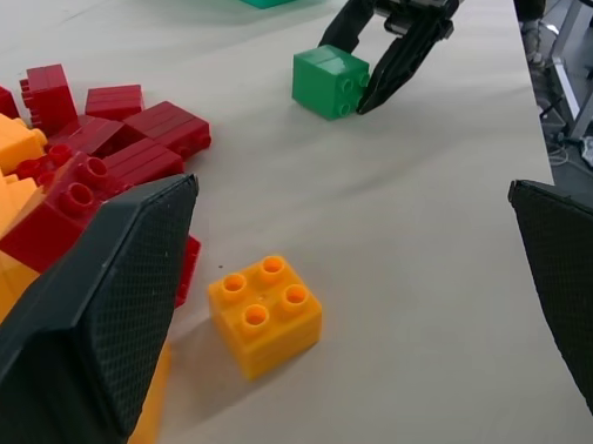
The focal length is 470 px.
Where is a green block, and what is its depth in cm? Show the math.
Location: (330, 80)
Edge pixels: (293, 65), (361, 97)
Size in pixels = √((361 − 293)² + (97 − 65)²) = 75 px
True size ≈ 4.8 cm
Depth = focal length × true size / size in pixels = 470 × 4.8 / 75 = 30.1 cm
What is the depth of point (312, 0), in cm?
46.5
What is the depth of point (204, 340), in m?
0.165
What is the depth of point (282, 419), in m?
0.143
